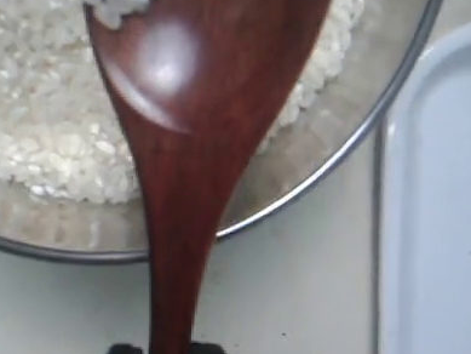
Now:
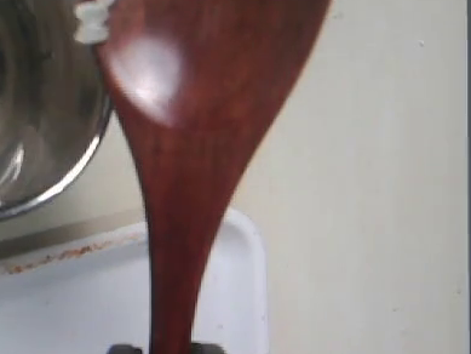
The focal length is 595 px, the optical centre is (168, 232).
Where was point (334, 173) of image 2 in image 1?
out of view
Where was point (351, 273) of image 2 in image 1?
out of view
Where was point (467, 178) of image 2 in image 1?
out of view
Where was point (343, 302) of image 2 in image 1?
out of view
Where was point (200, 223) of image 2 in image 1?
moved
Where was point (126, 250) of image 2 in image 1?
out of view
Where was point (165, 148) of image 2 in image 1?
moved
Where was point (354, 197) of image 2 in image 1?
out of view
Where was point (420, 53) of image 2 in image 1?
out of view
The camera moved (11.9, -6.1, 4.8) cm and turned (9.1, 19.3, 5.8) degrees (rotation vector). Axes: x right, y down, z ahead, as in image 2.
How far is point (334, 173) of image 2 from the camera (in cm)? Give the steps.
Same point in image 1: out of view, so can't triangulate
Depth ≈ 29.2 cm
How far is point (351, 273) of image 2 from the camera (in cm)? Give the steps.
Same point in image 1: out of view, so can't triangulate
Depth ≈ 31.4 cm
